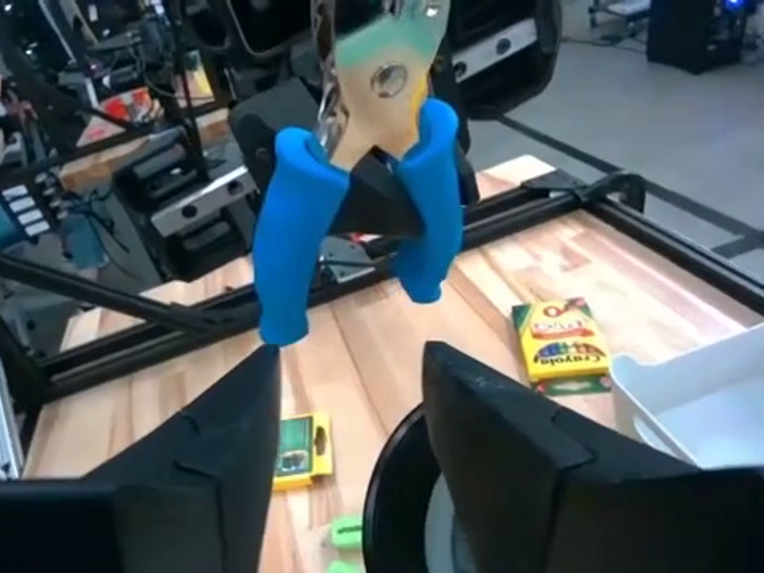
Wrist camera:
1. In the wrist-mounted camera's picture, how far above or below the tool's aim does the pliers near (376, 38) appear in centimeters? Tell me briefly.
Just 6.5 centimeters up.
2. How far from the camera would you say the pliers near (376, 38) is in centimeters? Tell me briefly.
10.7 centimeters or so.
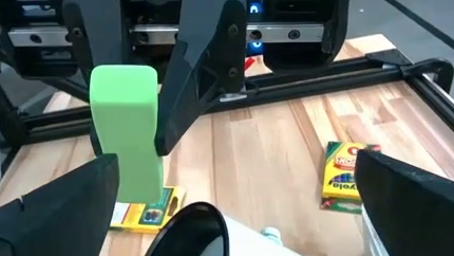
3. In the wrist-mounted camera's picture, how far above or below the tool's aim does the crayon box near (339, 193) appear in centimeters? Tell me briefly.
Just 18.9 centimeters down.
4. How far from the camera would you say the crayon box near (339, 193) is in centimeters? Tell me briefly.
42.6 centimeters or so.
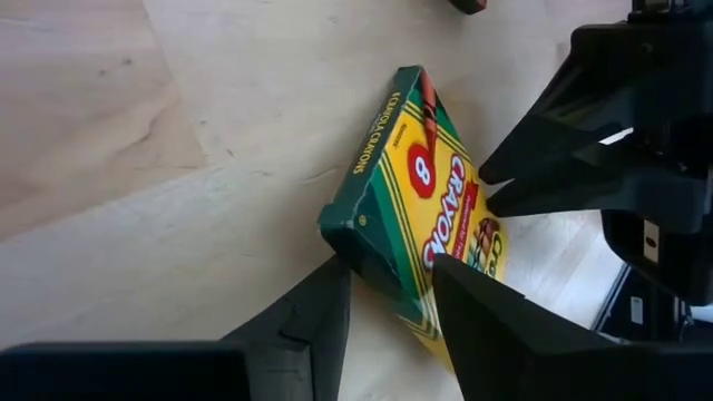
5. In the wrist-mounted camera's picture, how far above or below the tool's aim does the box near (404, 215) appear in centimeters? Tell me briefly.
Just 1.7 centimeters up.
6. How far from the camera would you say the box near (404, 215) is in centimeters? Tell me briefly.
10.2 centimeters or so.
